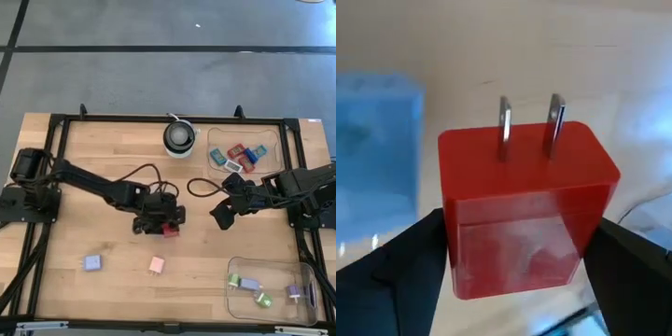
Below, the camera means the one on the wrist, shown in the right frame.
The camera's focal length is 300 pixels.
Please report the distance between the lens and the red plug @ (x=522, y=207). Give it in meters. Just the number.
0.075
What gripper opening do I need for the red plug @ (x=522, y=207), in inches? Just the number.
1.7
